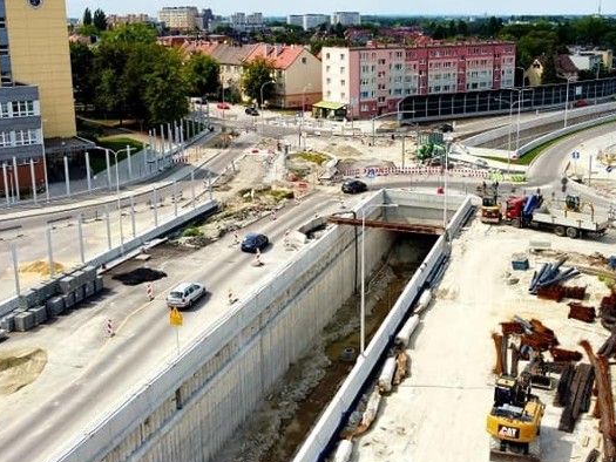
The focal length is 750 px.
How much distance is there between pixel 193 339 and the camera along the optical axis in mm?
35961

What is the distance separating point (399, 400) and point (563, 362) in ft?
28.2

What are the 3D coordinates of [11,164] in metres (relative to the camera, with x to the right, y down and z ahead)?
(-25.00, -5.65, 64.53)

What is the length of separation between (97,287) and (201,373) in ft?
37.5

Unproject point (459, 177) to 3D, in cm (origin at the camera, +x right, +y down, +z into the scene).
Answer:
(1468, -517, 7206)

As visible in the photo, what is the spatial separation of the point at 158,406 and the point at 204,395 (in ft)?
12.2

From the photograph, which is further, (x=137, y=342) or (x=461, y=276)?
(x=461, y=276)

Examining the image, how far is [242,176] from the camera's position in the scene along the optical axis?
73.8 m

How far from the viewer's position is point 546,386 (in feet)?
108

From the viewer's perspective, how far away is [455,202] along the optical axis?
62.1 meters

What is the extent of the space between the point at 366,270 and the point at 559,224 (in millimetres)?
14931

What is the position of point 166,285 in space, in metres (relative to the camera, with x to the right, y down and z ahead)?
(-8.02, 3.06, 43.34)

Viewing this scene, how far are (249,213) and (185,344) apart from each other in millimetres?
23936

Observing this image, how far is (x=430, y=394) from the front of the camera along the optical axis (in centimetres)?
3251

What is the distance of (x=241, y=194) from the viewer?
65.7 meters

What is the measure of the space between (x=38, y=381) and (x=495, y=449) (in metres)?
18.8

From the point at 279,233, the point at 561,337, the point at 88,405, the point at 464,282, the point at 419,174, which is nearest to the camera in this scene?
the point at 88,405

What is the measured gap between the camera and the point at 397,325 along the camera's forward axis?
3871 cm

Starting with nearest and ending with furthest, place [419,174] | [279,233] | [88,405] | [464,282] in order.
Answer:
1. [88,405]
2. [464,282]
3. [279,233]
4. [419,174]

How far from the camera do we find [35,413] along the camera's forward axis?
98.4 feet

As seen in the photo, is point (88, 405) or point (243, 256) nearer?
point (88, 405)

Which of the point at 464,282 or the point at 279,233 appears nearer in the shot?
the point at 464,282

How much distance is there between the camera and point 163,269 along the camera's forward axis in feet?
151
